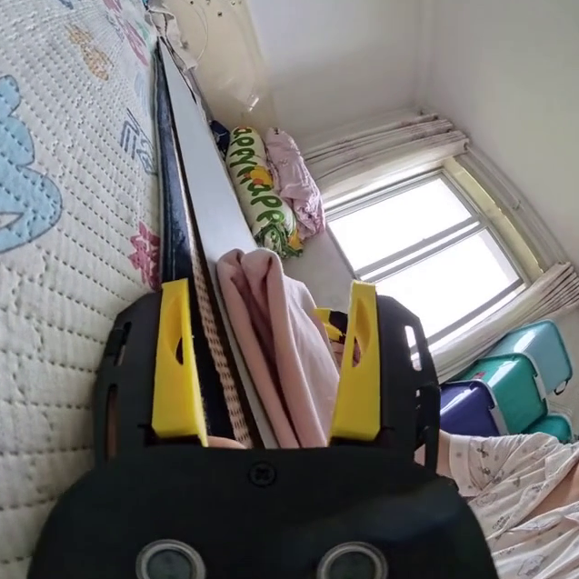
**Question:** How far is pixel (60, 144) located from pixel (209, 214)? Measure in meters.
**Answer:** about 0.316 m

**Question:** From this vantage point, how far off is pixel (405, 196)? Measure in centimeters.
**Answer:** about 331.6 cm

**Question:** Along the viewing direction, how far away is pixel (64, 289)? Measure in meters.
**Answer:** about 0.111 m

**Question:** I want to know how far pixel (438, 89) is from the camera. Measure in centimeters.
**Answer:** about 279.7 cm

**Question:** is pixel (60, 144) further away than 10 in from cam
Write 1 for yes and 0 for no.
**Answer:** 0

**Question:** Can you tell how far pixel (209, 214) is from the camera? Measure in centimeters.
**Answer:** about 43.9 cm

